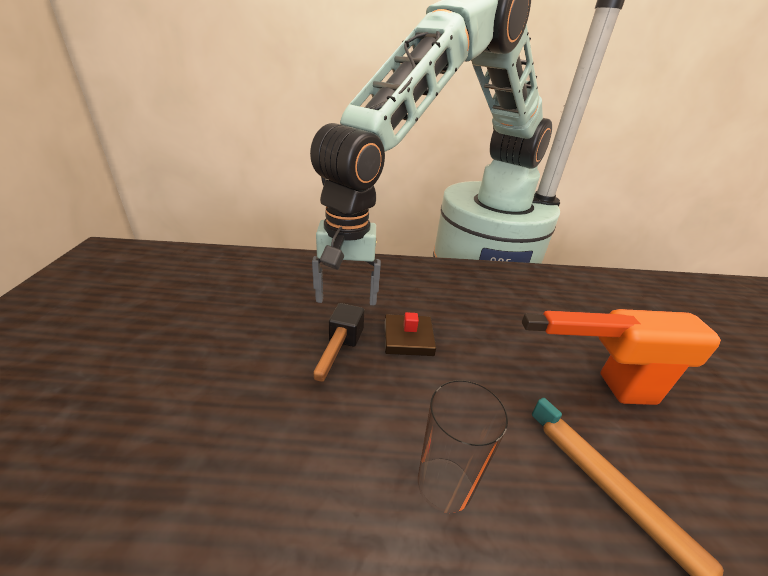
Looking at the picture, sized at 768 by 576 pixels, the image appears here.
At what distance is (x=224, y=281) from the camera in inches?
31.10

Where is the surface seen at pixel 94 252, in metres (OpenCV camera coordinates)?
(-0.687, -0.084, 0.850)

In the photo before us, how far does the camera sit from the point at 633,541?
1.373 ft

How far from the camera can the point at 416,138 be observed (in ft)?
5.83

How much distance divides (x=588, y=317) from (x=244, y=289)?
649 mm

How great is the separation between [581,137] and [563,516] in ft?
6.08

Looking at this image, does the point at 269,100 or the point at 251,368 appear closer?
the point at 251,368

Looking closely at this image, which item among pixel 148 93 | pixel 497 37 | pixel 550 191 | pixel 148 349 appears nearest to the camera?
pixel 497 37

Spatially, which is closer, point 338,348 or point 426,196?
point 338,348

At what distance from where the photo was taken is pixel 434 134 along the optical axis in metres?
1.77

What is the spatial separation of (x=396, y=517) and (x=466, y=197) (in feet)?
2.86

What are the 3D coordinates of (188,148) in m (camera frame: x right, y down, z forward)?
(-0.982, -0.701, 1.800)

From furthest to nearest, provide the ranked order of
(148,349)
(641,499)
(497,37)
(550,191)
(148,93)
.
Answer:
(148,93) → (550,191) → (148,349) → (497,37) → (641,499)

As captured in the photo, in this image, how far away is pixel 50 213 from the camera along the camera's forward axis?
152.7 centimetres

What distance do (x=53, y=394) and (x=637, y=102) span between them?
229.2 centimetres

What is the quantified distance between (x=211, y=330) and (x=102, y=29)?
5.598ft

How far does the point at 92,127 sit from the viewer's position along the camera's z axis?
5.664 feet

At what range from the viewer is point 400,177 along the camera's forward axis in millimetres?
1888

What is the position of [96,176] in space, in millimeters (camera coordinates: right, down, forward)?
(-1419, -550, 1768)

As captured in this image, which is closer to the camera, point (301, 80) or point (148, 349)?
point (148, 349)

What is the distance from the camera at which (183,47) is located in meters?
1.56

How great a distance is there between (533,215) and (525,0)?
1.723 feet

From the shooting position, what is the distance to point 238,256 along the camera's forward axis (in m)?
0.88
